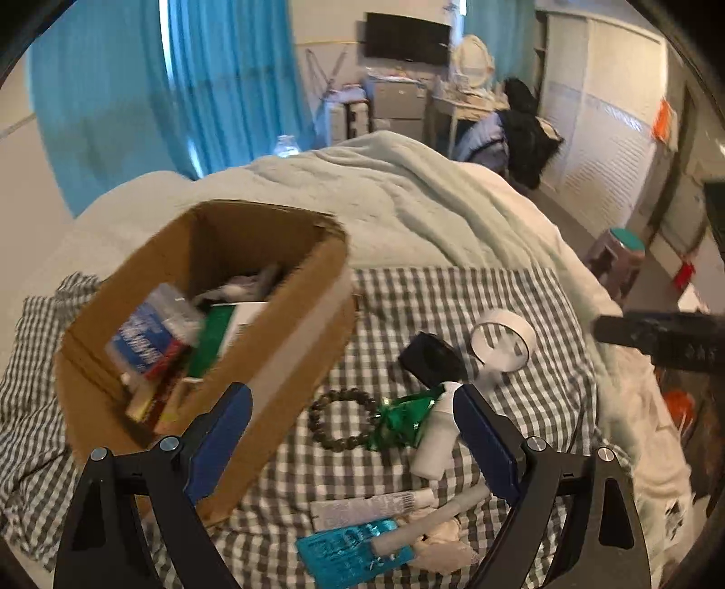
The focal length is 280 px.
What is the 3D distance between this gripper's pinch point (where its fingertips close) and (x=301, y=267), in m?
0.096

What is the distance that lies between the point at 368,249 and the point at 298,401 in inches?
10.23

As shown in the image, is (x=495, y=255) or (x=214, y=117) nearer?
(x=495, y=255)

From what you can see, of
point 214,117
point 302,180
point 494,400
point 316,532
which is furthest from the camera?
point 214,117

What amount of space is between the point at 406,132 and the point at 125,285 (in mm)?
2087

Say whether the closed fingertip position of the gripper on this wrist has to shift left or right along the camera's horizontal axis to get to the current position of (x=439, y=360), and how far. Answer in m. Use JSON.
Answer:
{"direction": "right", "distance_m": 0.095}

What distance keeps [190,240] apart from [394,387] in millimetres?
309

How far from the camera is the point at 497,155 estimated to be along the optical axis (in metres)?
1.378

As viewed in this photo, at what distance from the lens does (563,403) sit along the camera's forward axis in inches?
10.57

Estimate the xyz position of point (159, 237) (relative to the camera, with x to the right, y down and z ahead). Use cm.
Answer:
(-22.9, -8.3, 25.6)

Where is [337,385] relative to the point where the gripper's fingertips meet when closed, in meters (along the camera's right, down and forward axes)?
(-0.021, 0.055, 0.184)

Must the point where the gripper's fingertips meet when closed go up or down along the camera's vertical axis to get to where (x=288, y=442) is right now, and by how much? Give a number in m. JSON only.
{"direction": "down", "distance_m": 0.101}

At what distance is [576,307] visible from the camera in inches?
14.76

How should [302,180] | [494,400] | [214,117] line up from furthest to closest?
[214,117], [302,180], [494,400]

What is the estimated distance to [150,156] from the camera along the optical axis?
1.037m

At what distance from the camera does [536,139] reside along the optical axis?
1194 mm

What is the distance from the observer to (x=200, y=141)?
163.7 cm

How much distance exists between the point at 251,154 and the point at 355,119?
92.0cm

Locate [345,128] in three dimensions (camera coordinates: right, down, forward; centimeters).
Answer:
(-7.4, -121.7, 159.2)

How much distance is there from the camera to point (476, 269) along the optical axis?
1.288 feet

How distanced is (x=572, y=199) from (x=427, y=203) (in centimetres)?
226.7

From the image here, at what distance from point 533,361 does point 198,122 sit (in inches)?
94.35

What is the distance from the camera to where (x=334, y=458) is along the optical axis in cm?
24.5

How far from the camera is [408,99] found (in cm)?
153.5

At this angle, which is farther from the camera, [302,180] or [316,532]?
[302,180]

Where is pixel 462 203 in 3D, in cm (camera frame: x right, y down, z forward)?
(21.1, -20.7, 49.2)

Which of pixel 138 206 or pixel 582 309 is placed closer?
pixel 582 309
